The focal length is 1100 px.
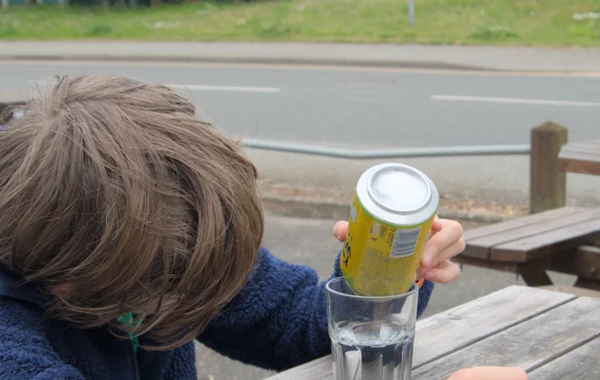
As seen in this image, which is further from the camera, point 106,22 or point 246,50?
point 106,22

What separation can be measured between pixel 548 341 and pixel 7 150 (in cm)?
108

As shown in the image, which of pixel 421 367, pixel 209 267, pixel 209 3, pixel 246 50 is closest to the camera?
pixel 209 267

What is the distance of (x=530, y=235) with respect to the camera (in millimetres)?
4213

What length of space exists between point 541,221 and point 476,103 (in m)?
7.47

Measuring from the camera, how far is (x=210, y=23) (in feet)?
79.9

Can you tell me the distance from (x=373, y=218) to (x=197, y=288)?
24 centimetres

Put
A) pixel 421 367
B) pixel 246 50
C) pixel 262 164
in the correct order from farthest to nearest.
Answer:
pixel 246 50, pixel 262 164, pixel 421 367

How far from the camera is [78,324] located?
4.82 ft

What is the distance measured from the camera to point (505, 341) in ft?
6.70

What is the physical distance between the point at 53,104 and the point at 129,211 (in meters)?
0.23

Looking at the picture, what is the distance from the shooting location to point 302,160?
29.1ft

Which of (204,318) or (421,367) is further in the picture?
(421,367)

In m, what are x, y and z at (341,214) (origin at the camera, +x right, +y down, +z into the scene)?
(0.26, 0.15, 6.80)

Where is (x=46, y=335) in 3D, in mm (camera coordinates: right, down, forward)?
(-344, 199, 1507)

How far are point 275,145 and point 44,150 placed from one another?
4927 mm

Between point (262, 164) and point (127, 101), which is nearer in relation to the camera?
point (127, 101)

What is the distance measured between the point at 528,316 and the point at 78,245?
1143 mm

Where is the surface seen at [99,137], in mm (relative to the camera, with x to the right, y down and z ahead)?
(-246, -63, 1366)

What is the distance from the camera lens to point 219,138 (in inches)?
57.1

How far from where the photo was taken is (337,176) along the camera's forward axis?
808 cm

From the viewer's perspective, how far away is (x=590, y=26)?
66.5 feet

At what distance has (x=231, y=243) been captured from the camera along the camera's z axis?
1410mm
